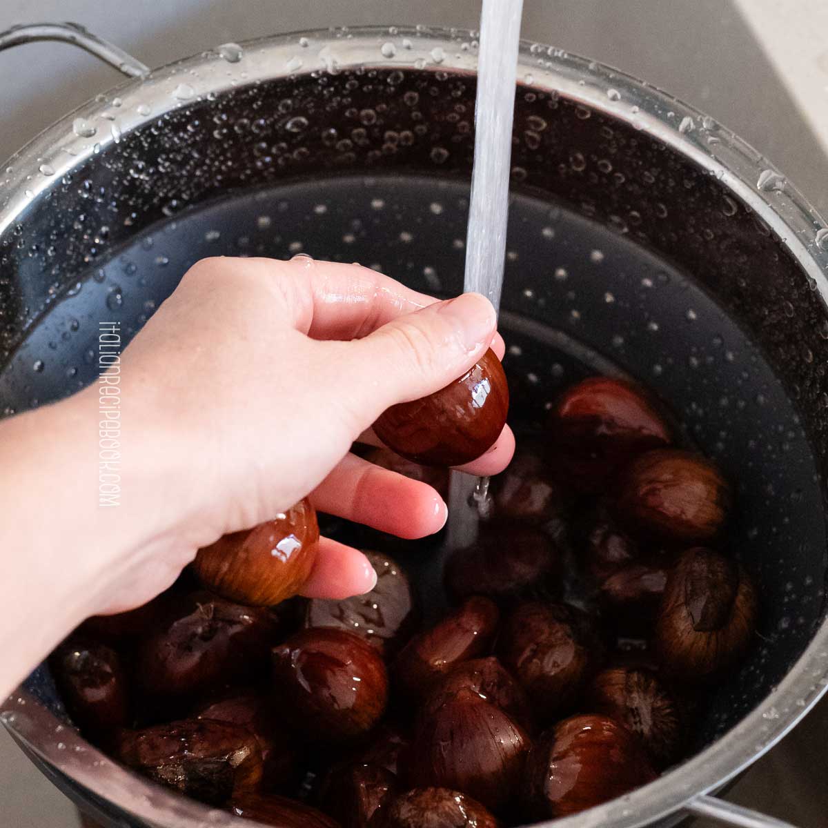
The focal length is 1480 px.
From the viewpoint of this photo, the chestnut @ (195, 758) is 35.8 centimetres away.
